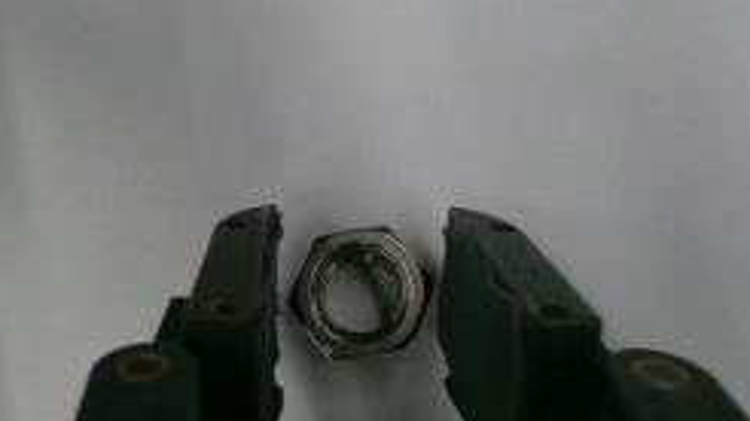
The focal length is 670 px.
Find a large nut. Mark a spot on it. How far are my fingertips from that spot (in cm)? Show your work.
Where the fingertips would meet: pixel (347, 248), depth ≈ 11.2 cm
Large nut: pixel (370, 251), depth ≈ 10.3 cm
Forward = object depth - fingertip depth = 10.3 - 11.2 = -0.9 cm
Right of the fingertips ≈ 0.3 cm
Down from the fingertips ≈ 0.0 cm
Straight-line distance = √(forward² + right² + down²) = √((-0.9)² + 0.3² + 0.0²) = 0.9 cm
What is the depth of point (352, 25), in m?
0.130
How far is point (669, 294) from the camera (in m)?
0.113
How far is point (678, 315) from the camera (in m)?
0.112
